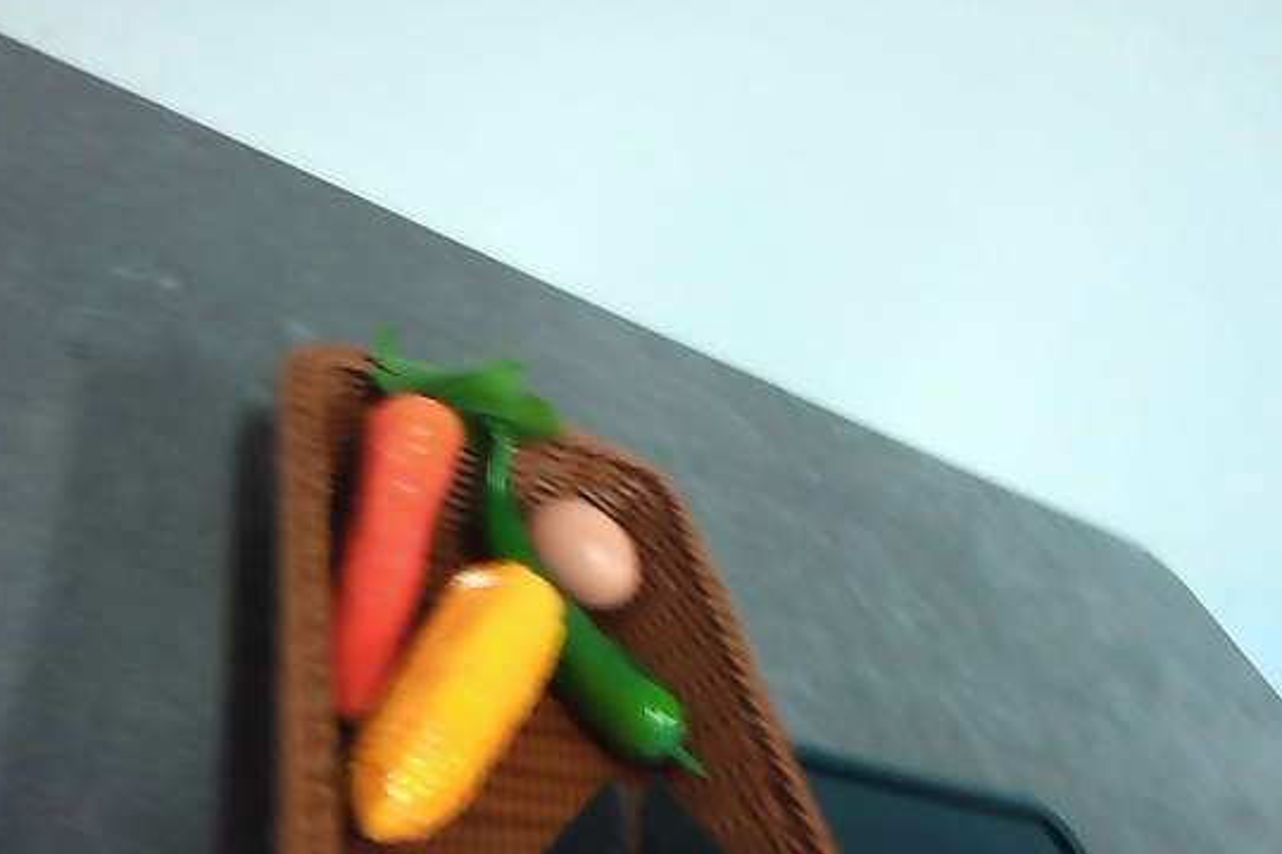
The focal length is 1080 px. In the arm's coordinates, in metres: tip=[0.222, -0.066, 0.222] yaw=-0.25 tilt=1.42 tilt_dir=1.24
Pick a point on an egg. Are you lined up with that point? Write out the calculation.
Egg: pixel (586, 553)
Spot straight below the gripper: below the picture
Offset right in the picture ≈ 0.055 m
Offset up in the picture ≈ 0.317 m
Picture right, in the arm's axes = (cos(yaw), sin(yaw)) = (cos(-0.25), sin(-0.25)) = (0.969, -0.247)
Picture up, in the arm's axes = (-sin(yaw), cos(yaw)) = (0.247, 0.969)
Move = offset right × picture right + offset up × picture up = 0.055 × (0.969, -0.247) + 0.317 × (0.247, 0.969) = (0.132, 0.294) m
Target = tip + move = (0.222, -0.066) + (0.132, 0.294) = (0.354, 0.228) m
Length of the move = √(0.132² + 0.294²) = 0.322 m
Lined up (within 0.02 m)? 0.322 ≥ 0.02, so no
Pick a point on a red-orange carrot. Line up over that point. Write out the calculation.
Red-orange carrot: pixel (391, 548)
Spot straight below the gripper: below the picture
Offset right in the picture ≈ -0.024 m
Offset up in the picture ≈ 0.251 m
Picture right, in the arm's axes = (cos(yaw), sin(yaw)) = (cos(-0.25), sin(-0.25)) = (0.969, -0.247)
Picture up, in the arm's axes = (-sin(yaw), cos(yaw)) = (0.247, 0.969)
Move = offset right × picture right + offset up × picture up = -0.024 × (0.969, -0.247) + 0.251 × (0.247, 0.969) = (0.039, 0.249) m
Target = tip + move = (0.222, -0.066) + (0.039, 0.249) = (0.261, 0.183) m
Length of the move = √(0.039² + 0.249²) = 0.252 m
Lined up before the move (within 0.02 m)? 0.252 ≥ 0.02, so no
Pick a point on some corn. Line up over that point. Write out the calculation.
Corn: pixel (455, 705)
Spot straight below the gripper: below the picture
Offset right in the picture ≈ 0.013 m
Offset up in the picture ≈ 0.181 m
Picture right, in the arm's axes = (cos(yaw), sin(yaw)) = (cos(-0.25), sin(-0.25)) = (0.969, -0.247)
Picture up, in the arm's axes = (-sin(yaw), cos(yaw)) = (0.247, 0.969)
Move = offset right × picture right + offset up × picture up = 0.013 × (0.969, -0.247) + 0.181 × (0.247, 0.969) = (0.057, 0.172) m
Target = tip + move = (0.222, -0.066) + (0.057, 0.172) = (0.279, 0.106) m
Length of the move = √(0.057² + 0.172²) = 0.181 m
Lined up before the move (within 0.02 m)? 0.181 ≥ 0.02, so no
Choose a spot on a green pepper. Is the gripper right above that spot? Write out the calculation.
Green pepper: pixel (595, 669)
Spot straight below the gripper: below the picture
Offset right in the picture ≈ 0.069 m
Offset up in the picture ≈ 0.256 m
Picture right, in the arm's axes = (cos(yaw), sin(yaw)) = (cos(-0.25), sin(-0.25)) = (0.969, -0.247)
Picture up, in the arm's axes = (-sin(yaw), cos(yaw)) = (0.247, 0.969)
Move = offset right × picture right + offset up × picture up = 0.069 × (0.969, -0.247) + 0.256 × (0.247, 0.969) = (0.130, 0.231) m
Target = tip + move = (0.222, -0.066) + (0.130, 0.231) = (0.352, 0.165) m
Length of the move = √(0.130² + 0.231²) = 0.265 m
Lined up (within 0.02 m)? 0.265 ≥ 0.02, so no
